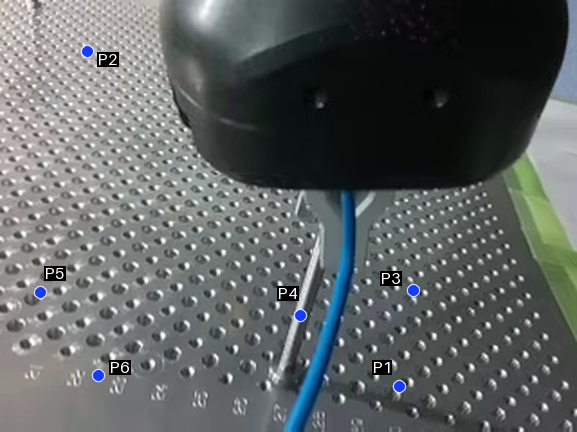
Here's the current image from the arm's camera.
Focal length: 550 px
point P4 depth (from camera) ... 26.3 centimetres.
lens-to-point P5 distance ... 30.5 centimetres.
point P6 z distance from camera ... 26.8 centimetres.
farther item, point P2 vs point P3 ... Point P2.
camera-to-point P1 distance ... 29.9 centimetres.
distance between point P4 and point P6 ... 10.3 centimetres.
